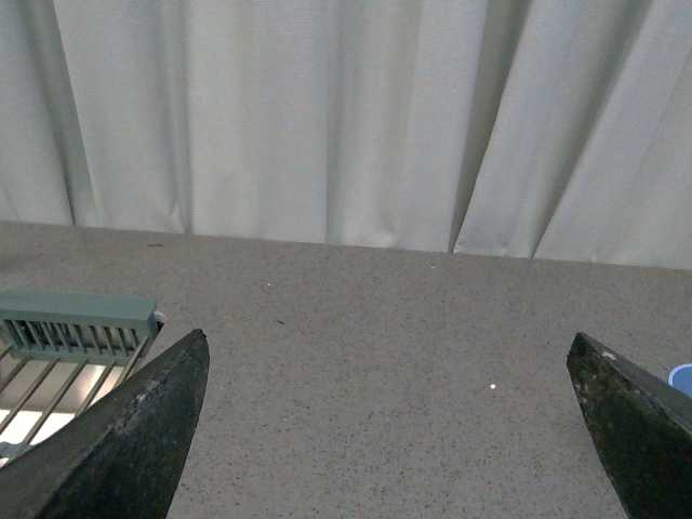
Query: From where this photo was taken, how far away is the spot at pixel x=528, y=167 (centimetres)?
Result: 57.7
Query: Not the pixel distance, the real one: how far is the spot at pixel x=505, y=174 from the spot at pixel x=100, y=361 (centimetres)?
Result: 54.8
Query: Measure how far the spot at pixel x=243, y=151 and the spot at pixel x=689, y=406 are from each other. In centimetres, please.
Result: 58.6
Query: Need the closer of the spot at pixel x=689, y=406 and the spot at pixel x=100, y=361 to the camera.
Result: spot at pixel x=689, y=406
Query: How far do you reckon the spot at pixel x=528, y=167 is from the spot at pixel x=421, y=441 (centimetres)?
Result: 39.0
